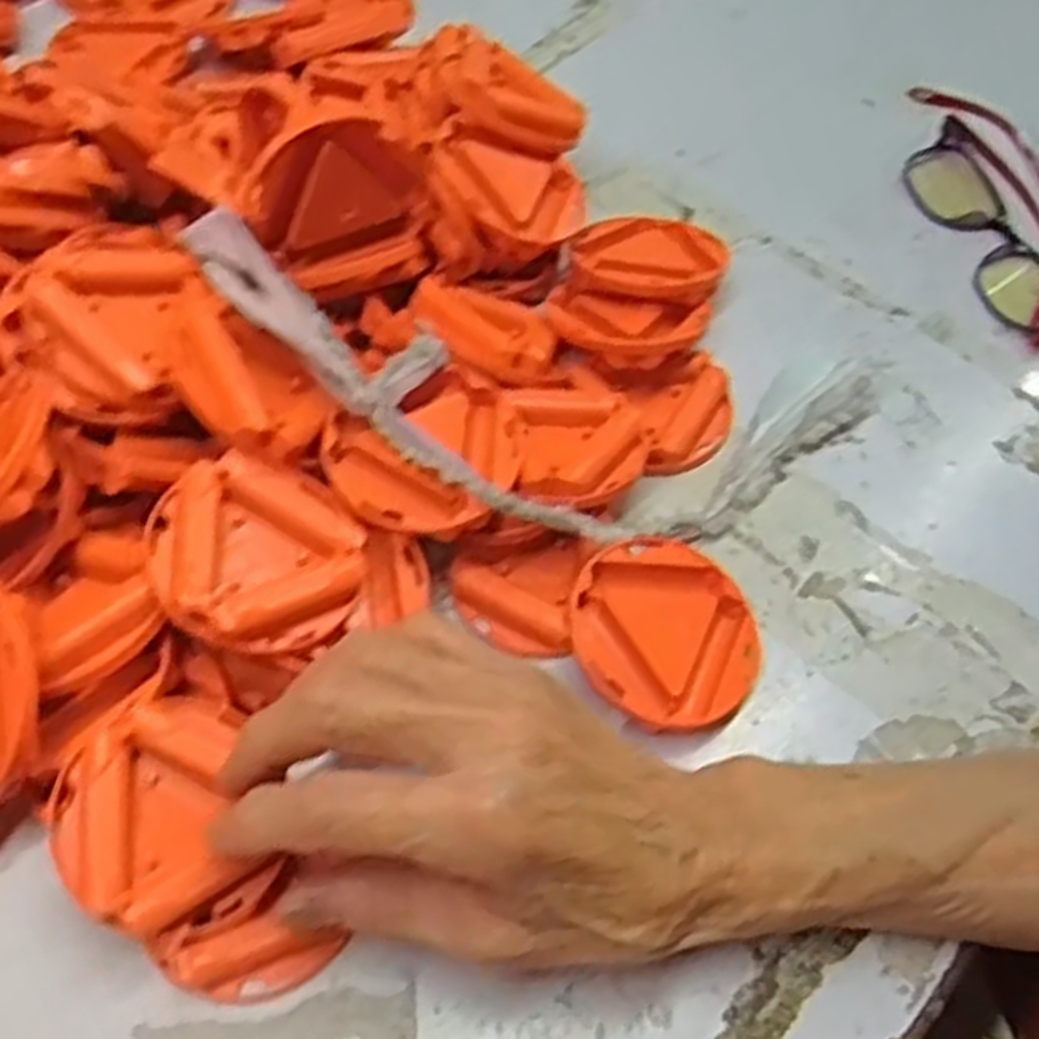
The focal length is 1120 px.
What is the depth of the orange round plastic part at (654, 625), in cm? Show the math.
Edge pixels: (665, 540), (665, 732)
True size: about 6.3 cm
Size in pixels = 732 - 540 = 192 px
Distance from the camera = focal length * true size / size in pixels = 1120 * 6.3 / 192 = 36.8 cm
